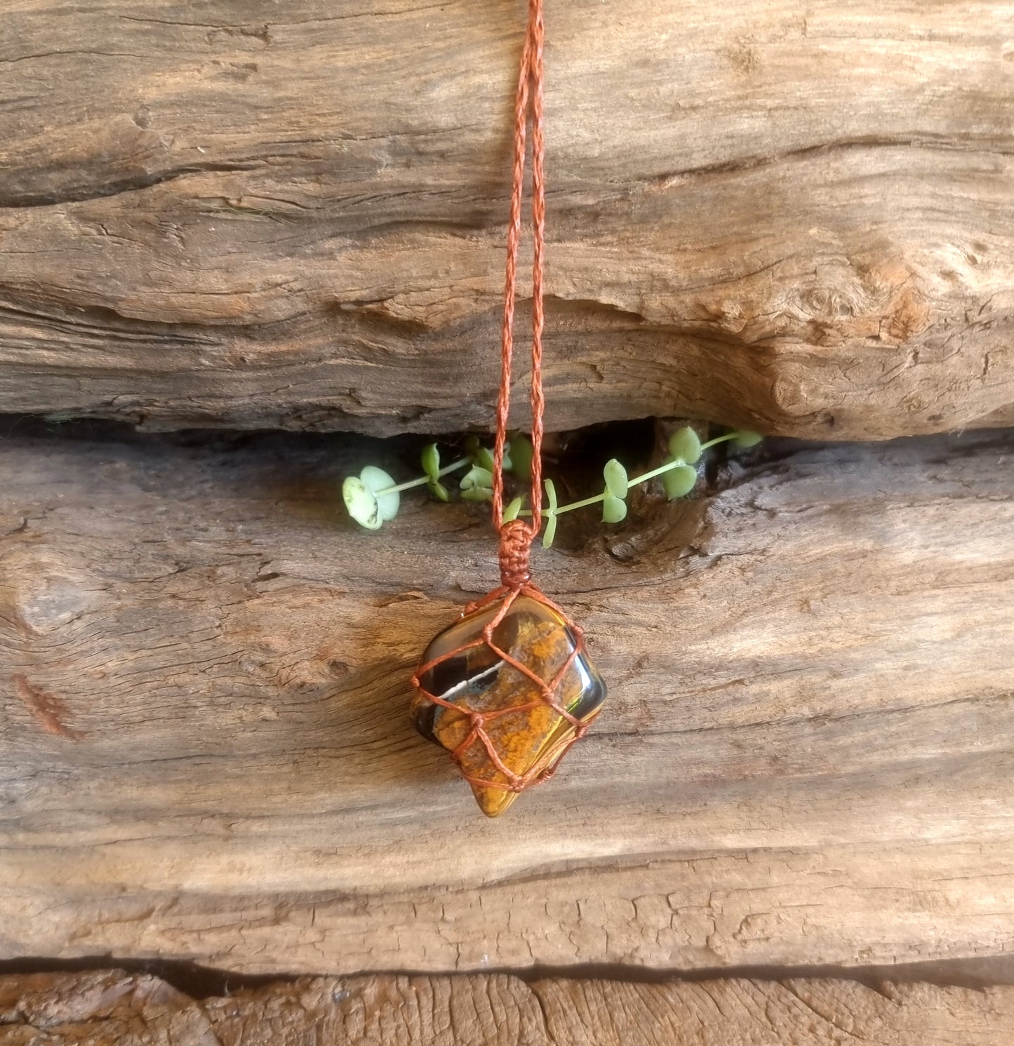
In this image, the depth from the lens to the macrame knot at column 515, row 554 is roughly 19.8 cm.
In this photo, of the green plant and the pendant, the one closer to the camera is the pendant.
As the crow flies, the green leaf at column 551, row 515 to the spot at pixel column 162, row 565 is 7.0 cm.
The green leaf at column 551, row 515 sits 21.0 cm from the camera.
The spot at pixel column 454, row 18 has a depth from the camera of 18.9 cm.
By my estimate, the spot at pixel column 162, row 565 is 21.1 cm from the camera.
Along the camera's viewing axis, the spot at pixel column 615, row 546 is 21.9 cm out.
